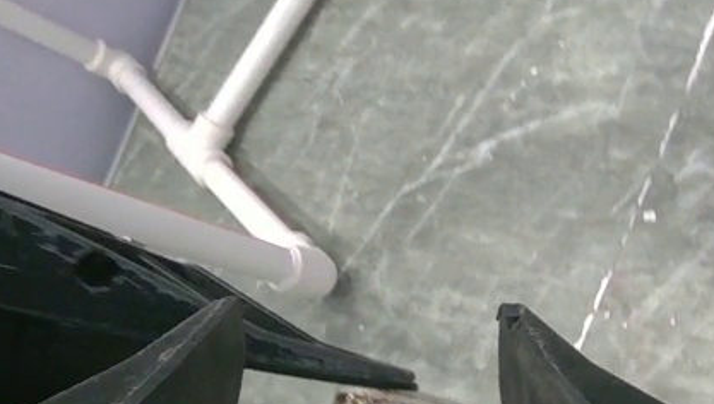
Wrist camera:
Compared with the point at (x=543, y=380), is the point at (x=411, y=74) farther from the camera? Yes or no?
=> Yes
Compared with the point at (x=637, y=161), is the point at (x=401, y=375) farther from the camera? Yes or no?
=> No
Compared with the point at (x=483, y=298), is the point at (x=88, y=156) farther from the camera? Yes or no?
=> Yes
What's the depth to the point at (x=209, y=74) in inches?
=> 27.5 inches
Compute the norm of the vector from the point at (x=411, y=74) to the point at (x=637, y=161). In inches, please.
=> 7.4 inches
